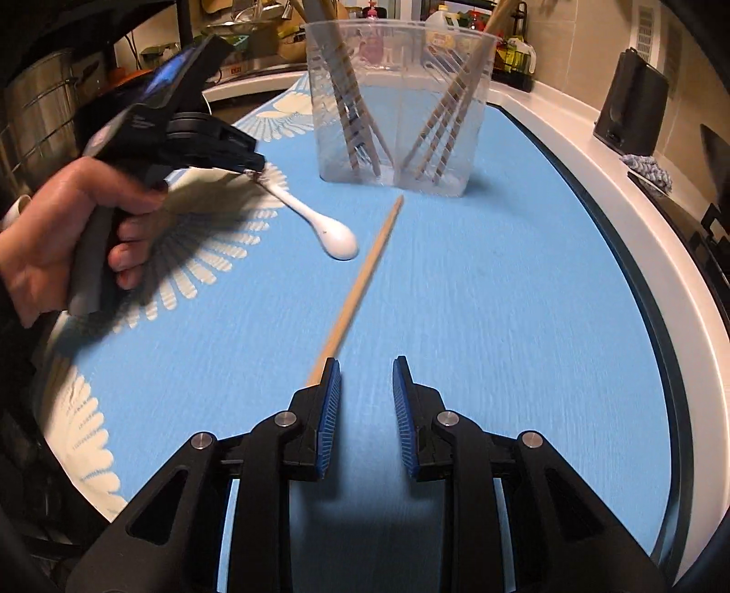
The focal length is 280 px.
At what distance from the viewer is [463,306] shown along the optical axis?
159mm

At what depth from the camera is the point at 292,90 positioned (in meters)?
0.462

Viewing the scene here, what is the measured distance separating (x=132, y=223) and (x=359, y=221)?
0.169 m

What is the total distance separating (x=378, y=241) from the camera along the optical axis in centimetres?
18.8

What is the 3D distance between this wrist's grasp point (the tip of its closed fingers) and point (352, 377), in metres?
0.008

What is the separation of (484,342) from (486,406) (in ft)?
0.120

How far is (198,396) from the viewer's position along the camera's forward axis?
12.2 cm

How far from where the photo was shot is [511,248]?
0.193 meters

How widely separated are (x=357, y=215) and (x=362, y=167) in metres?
0.057

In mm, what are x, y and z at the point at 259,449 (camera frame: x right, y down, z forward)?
(-28, 41, 64)

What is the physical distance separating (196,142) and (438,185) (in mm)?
198

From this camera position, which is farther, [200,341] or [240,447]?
[200,341]

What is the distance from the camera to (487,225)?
208 mm

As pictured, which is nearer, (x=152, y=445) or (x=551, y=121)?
(x=152, y=445)

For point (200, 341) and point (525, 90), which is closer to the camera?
point (200, 341)

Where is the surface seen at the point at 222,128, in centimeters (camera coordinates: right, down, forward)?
(-9.7, -11.6, 14.8)

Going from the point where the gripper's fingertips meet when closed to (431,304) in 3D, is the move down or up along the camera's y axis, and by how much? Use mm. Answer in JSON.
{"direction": "up", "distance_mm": 34}

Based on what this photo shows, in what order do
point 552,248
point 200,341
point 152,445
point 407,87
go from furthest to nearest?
point 552,248 > point 407,87 > point 200,341 > point 152,445

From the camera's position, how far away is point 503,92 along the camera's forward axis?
0.500 metres

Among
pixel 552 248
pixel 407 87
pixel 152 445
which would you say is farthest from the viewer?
pixel 552 248

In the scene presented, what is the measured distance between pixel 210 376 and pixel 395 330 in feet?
0.341

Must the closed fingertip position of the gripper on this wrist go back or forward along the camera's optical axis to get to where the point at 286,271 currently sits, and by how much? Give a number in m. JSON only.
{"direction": "forward", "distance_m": 0.047}

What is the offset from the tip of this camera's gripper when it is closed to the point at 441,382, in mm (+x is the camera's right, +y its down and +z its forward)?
(37, 5, 1)

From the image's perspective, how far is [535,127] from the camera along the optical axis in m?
0.360

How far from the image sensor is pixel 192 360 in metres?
0.135

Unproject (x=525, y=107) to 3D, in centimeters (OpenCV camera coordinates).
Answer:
(31.3, -37.2, 38.2)

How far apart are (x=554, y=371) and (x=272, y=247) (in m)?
0.201
